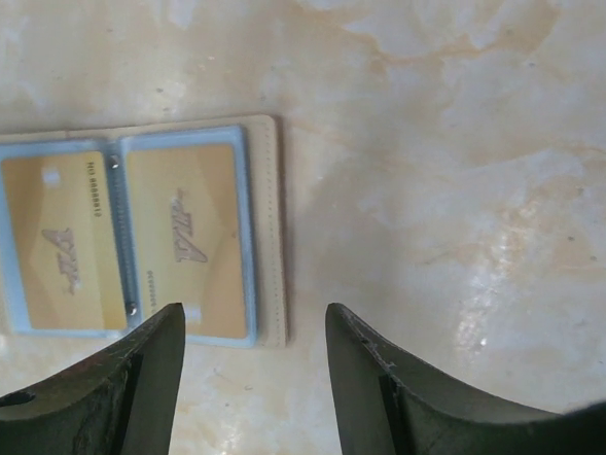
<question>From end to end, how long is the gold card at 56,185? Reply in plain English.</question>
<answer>8.9 cm or so.</answer>
